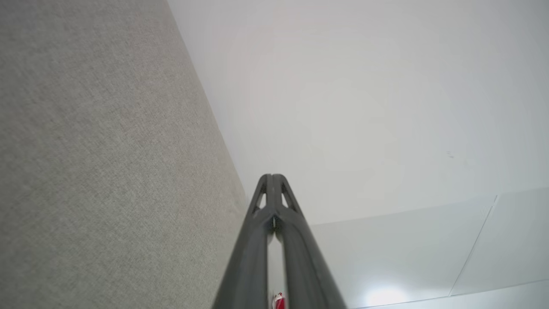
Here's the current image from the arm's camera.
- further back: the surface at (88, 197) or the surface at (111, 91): The surface at (111, 91)
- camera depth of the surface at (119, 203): 16.6 cm
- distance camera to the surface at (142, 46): 22.6 cm
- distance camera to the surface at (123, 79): 19.2 cm
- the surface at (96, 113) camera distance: 16.1 cm
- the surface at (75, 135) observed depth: 14.3 cm
